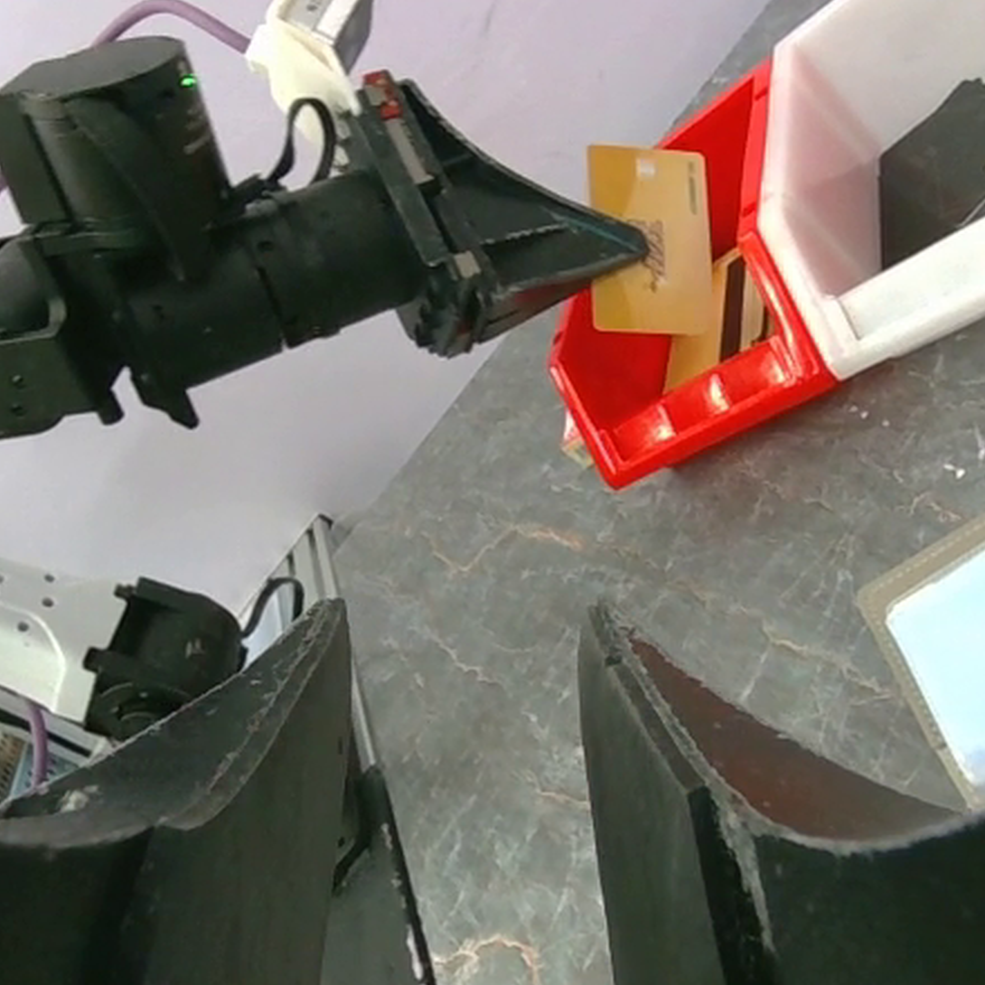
- To set a cup down right next to the white bin at 930,27, which side of the image should it go on, right or left?
= right
- Suppose the planner mirrors the frame horizontally. Which side, left or right, holds the white bin at 930,27?
= left
